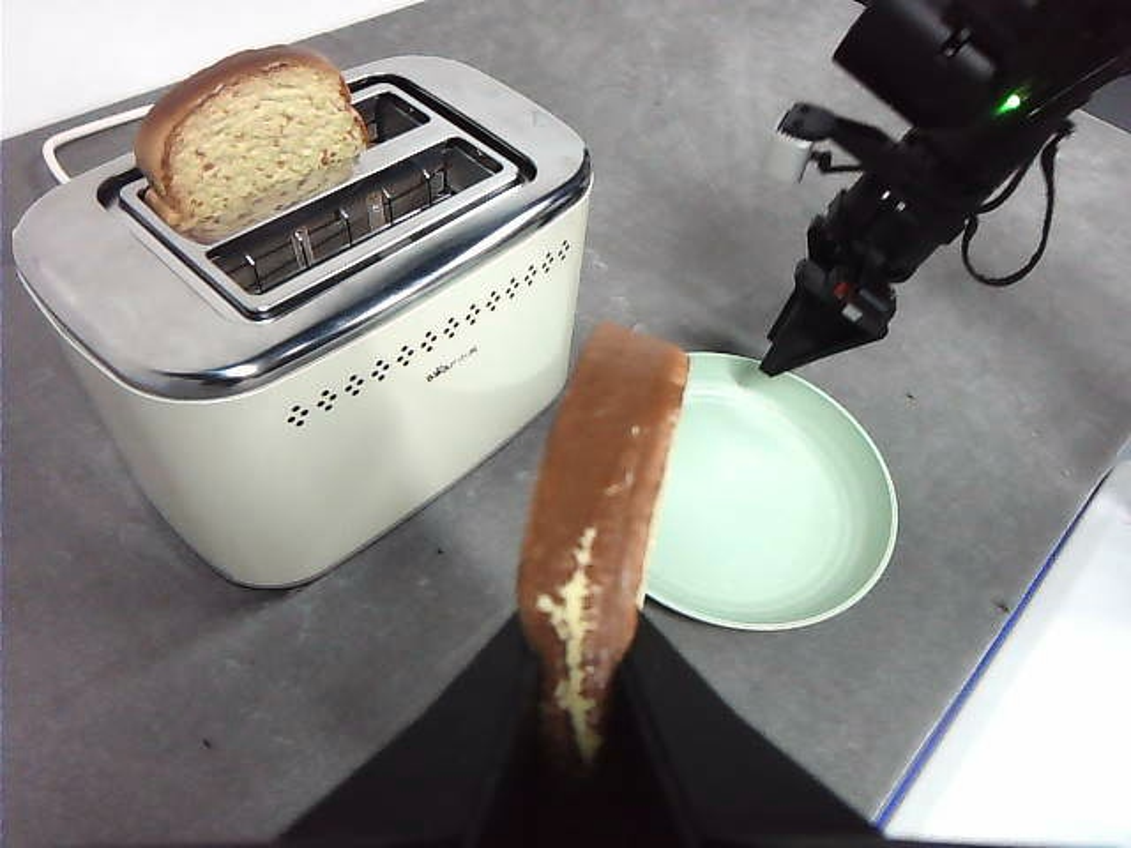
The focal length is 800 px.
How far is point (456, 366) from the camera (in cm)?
39.4
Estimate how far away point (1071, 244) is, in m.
0.72
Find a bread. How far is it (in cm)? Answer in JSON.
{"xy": [592, 513], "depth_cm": 9.2}
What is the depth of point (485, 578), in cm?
45.9
